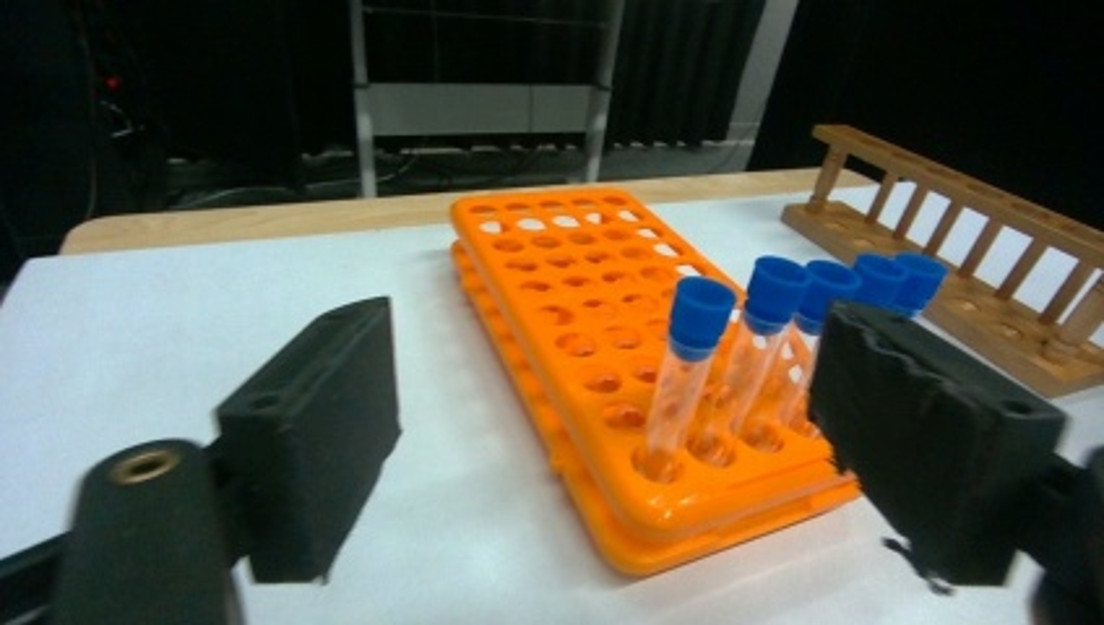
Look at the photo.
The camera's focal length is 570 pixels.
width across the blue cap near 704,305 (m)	0.015
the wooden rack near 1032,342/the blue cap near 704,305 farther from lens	wooden rack
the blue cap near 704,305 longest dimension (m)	0.023
